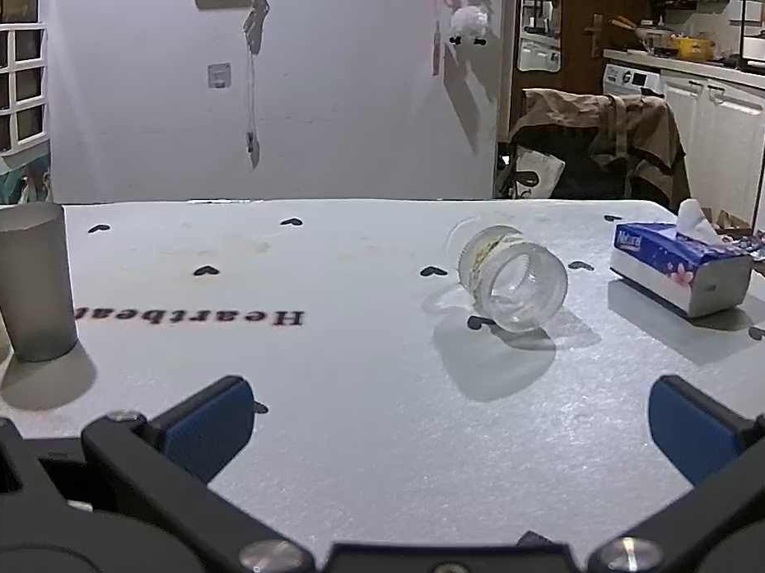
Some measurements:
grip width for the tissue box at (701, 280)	60 mm
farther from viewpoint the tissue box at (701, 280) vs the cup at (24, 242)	The tissue box
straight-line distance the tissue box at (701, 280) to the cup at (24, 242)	551 mm
